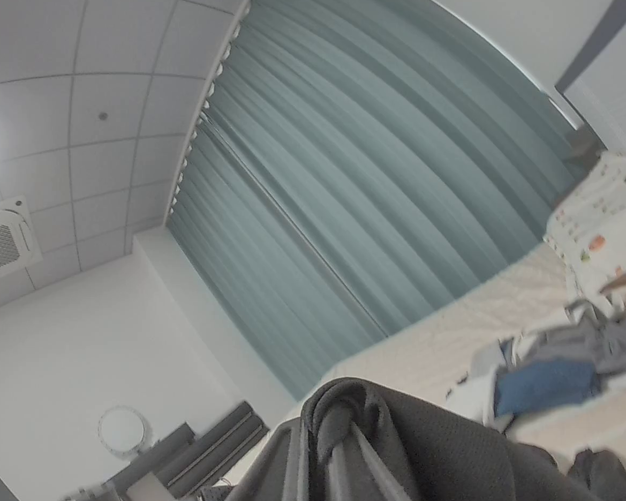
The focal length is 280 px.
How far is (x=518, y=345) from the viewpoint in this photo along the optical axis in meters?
0.452

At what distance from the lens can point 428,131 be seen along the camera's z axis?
4.720ft

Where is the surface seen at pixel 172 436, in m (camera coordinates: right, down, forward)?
(-1.340, 1.737, 2.097)

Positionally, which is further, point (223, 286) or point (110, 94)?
point (223, 286)

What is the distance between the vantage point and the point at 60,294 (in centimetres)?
252.8

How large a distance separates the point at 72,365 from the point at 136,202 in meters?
1.926

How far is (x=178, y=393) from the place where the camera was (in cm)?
263.9

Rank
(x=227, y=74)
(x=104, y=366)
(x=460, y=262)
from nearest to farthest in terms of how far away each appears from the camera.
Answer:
(x=460, y=262) < (x=227, y=74) < (x=104, y=366)

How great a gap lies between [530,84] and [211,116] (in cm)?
242.3

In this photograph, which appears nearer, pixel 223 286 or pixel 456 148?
pixel 456 148

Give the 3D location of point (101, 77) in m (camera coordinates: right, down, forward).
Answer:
(-1.467, -1.249, 1.487)

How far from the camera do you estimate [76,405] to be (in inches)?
79.37

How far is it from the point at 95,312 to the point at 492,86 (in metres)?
4.083

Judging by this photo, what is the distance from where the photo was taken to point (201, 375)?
288.0cm

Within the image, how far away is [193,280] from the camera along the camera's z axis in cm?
318.4

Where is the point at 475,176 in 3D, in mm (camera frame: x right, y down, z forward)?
(877, -411, 1365)

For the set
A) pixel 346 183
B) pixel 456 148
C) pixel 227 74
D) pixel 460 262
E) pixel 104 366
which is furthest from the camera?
pixel 104 366

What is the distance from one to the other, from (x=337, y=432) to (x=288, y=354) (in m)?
2.874

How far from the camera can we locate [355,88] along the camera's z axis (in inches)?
62.53

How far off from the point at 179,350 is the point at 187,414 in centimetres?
75.2

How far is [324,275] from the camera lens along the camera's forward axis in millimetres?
2152

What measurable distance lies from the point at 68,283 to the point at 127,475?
2.288m

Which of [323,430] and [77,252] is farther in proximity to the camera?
[77,252]
